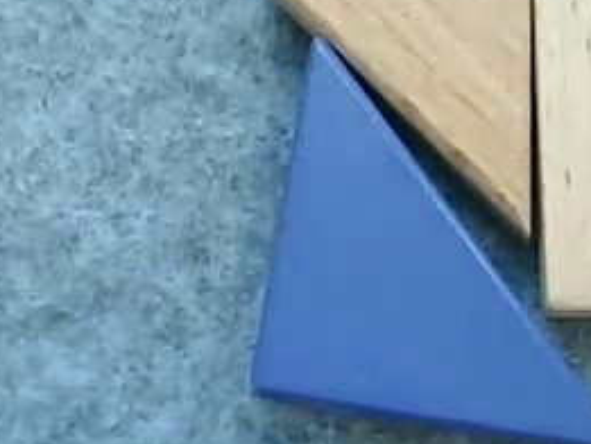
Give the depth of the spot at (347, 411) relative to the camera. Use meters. 0.123 metres.
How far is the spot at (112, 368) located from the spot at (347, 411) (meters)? 0.033 metres.
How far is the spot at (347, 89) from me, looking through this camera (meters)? 0.130 metres.
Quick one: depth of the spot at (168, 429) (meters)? 0.133 metres.
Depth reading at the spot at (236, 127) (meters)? 0.141 metres.
